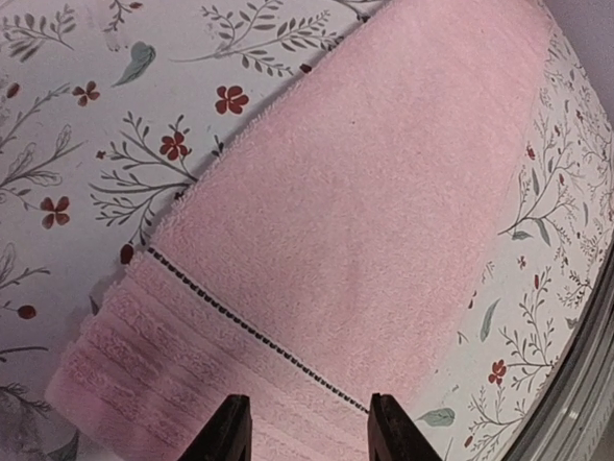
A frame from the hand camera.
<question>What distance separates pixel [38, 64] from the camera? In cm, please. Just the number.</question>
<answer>12.1</answer>
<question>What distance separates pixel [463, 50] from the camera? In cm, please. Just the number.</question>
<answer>24.2</answer>
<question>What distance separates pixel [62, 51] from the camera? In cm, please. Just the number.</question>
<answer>12.6</answer>
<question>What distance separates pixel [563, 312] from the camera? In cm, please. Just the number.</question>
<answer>24.4</answer>
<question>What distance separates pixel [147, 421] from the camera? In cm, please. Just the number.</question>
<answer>11.9</answer>
